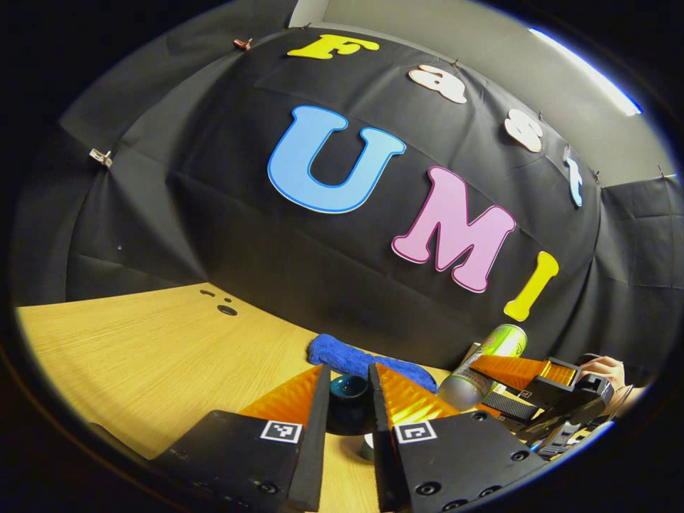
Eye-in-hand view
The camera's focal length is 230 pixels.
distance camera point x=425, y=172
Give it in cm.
58.3
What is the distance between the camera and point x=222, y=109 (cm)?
50.9
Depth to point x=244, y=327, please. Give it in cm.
46.1
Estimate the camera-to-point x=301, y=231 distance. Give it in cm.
56.5
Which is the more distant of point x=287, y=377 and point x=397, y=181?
point x=397, y=181
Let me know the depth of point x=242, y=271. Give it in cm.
58.6
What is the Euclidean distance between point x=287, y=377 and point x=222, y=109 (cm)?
84.3
